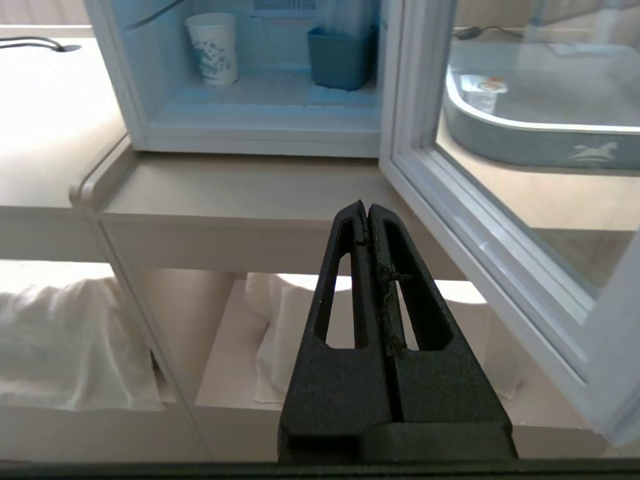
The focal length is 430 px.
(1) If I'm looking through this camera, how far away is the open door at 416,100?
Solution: 44.0 centimetres.
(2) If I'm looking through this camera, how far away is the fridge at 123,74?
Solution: 53.1 centimetres.
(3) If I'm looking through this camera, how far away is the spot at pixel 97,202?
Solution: 52.6 centimetres.
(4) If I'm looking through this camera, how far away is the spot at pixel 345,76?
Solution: 61.9 centimetres.
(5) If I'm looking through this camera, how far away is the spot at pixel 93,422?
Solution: 94.2 centimetres.
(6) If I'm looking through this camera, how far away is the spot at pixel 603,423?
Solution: 27.1 centimetres.
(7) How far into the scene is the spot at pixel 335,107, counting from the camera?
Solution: 59.7 centimetres.
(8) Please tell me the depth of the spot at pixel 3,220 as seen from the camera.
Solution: 55.0 centimetres.
